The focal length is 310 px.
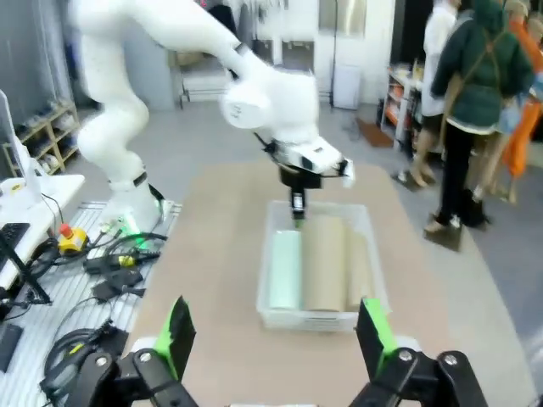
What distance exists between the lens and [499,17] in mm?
1005

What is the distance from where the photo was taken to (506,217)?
6.649ft

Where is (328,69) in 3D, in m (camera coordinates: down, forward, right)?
(-1.793, 3.509, 0.660)

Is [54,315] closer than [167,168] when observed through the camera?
Yes

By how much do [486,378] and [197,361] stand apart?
1436 mm

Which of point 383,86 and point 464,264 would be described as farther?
point 383,86

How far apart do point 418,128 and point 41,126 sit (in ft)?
11.355

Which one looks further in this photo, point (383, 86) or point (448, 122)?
point (383, 86)

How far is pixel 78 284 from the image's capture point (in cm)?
73.5

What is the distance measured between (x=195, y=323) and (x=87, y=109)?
15.207 feet

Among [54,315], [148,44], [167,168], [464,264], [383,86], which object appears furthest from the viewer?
[383,86]

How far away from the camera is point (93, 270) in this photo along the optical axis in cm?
75.6

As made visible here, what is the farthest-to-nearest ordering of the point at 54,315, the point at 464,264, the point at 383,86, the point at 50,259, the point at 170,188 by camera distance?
the point at 383,86
the point at 170,188
the point at 464,264
the point at 50,259
the point at 54,315

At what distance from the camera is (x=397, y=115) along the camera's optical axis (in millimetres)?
2724

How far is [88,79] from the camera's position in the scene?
1.920 ft

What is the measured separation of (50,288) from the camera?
0.715 m

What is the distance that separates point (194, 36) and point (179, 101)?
354.3cm

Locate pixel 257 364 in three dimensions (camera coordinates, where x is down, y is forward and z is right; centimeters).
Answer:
(24.7, 45.9, -3.0)

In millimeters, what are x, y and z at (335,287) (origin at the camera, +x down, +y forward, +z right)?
(118, 468, 94)

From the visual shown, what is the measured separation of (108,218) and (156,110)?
127.88 inches

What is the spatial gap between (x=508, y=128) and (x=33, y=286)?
2.401 m

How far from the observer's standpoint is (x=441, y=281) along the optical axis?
5.195 feet

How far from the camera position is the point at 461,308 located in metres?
1.432
